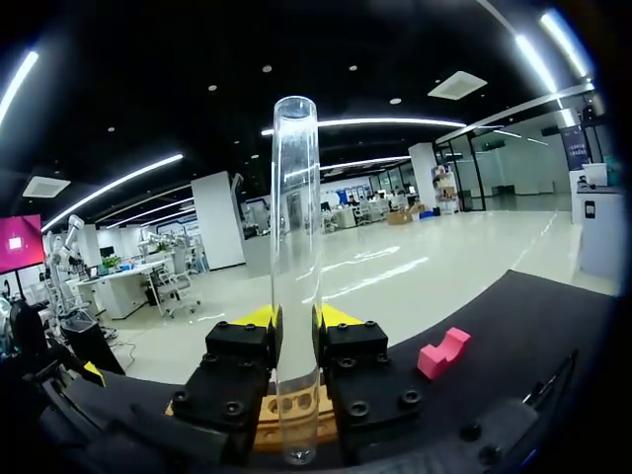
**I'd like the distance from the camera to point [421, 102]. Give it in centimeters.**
322.7

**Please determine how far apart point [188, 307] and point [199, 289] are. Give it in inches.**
36.6

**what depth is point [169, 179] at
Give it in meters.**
4.302

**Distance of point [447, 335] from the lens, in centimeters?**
23.7

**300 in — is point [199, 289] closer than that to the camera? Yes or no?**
Yes

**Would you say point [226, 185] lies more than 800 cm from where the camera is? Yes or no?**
No

